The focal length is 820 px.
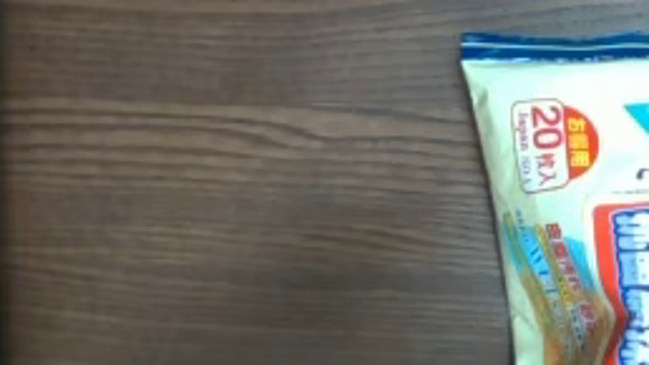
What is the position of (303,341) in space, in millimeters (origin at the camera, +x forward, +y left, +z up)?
(371, 8, -71)

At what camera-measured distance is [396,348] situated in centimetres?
36.2

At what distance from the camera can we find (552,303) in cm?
32.6

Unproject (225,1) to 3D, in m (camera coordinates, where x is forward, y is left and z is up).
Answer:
(0.383, 0.040, 0.078)

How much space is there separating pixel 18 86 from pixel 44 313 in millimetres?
100

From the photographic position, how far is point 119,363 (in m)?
0.39

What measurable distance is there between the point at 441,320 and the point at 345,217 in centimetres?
6.2

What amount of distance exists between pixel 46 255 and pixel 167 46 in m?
0.11

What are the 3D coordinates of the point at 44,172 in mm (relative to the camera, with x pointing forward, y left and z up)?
(397, 119, 3)

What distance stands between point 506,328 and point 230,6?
0.19 m

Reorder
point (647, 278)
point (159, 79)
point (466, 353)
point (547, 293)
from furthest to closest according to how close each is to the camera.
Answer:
1. point (159, 79)
2. point (466, 353)
3. point (547, 293)
4. point (647, 278)

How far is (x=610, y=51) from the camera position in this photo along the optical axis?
0.33 m

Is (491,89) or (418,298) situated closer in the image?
(491,89)

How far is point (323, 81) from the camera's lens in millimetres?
373

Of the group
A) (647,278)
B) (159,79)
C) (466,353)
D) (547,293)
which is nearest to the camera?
(647,278)

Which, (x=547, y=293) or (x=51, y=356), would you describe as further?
(x=51, y=356)

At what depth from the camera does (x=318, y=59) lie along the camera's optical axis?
0.37m

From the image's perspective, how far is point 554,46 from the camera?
34.1 centimetres

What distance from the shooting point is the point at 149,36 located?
0.39 m

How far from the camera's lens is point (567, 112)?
12.50 inches

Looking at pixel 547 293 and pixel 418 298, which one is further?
pixel 418 298

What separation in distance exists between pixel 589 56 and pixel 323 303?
0.16 metres

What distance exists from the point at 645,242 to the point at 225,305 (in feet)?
0.61
